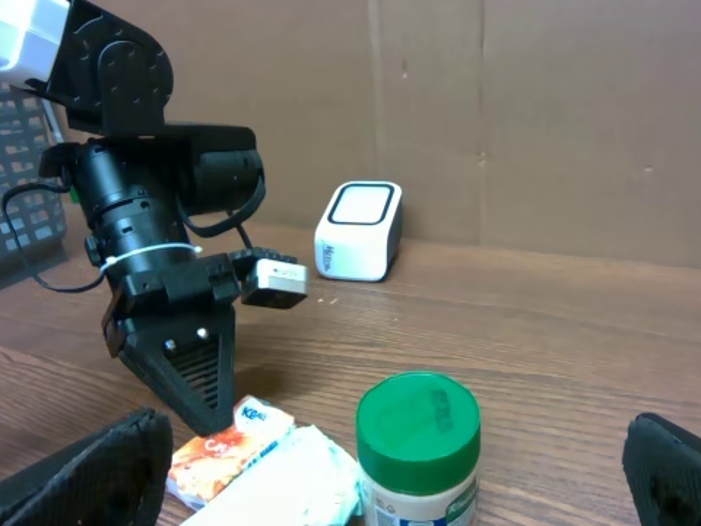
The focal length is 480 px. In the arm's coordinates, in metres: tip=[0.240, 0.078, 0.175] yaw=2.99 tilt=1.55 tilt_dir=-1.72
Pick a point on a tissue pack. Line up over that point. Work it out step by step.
Tissue pack: pixel (222, 447)
Spot straight below the gripper: below the picture
Gap right in the picture ≈ -0.124 m
Gap up in the picture ≈ 0.154 m
Picture right, in the arm's axes = (cos(yaw), sin(yaw)) = (cos(2.99), sin(2.99)) = (-0.989, 0.151)
Picture up, in the arm's axes = (-sin(yaw), cos(yaw)) = (-0.151, -0.989)
Move = gap right × picture right + gap up × picture up = -0.124 × (-0.989, 0.151) + 0.154 × (-0.151, -0.989) = (0.099, -0.171) m
Target = tip + move = (0.240, 0.078) + (0.099, -0.171) = (0.339, -0.093) m
Length of the move = √(0.099² + (-0.171)²) = 0.198 m
Lined up before the move (within 0.02 m)? 0.198 ≥ 0.02, so no
